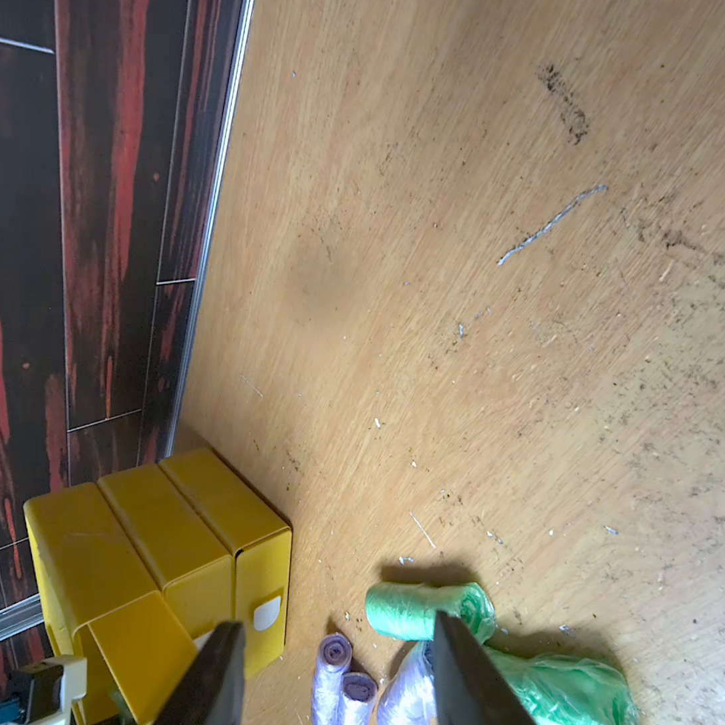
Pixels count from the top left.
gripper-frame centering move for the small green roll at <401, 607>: right: 5.6cm, down: 21.1cm
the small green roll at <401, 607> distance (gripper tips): 28.4cm
